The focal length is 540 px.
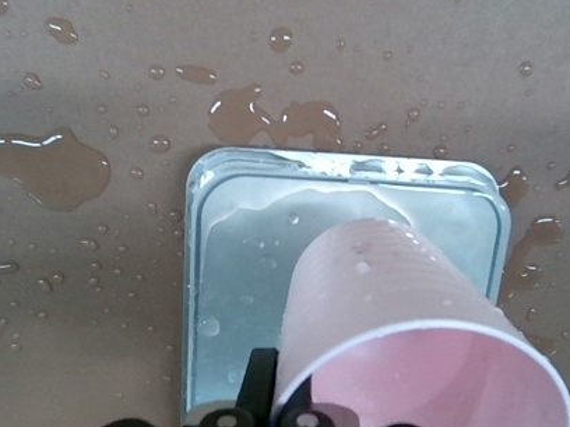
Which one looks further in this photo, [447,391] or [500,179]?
[500,179]

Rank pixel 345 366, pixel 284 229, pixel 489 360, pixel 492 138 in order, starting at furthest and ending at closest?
pixel 492 138 → pixel 284 229 → pixel 345 366 → pixel 489 360

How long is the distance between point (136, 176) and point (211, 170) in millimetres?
51

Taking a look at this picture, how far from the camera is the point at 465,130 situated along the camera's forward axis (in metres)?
0.27

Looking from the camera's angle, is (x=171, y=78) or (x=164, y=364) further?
(x=164, y=364)

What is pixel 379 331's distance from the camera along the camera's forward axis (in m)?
0.12

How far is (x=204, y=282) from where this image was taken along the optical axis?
0.782ft

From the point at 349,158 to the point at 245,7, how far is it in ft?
0.27

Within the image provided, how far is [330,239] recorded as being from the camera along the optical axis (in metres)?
0.20

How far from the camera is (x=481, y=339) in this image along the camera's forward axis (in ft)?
0.59

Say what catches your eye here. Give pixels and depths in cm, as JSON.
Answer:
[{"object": "scale", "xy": [247, 261], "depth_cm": 23.6}]

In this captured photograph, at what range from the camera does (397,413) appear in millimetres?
191

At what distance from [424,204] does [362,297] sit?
0.339 feet

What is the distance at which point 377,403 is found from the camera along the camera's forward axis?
0.19 meters

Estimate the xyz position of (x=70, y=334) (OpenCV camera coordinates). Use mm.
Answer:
(-109, 62, 283)

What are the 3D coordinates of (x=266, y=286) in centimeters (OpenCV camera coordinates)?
(-0.8, 3.2, 23.9)

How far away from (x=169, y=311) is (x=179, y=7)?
0.15 m

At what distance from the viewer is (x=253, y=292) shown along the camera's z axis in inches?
9.44
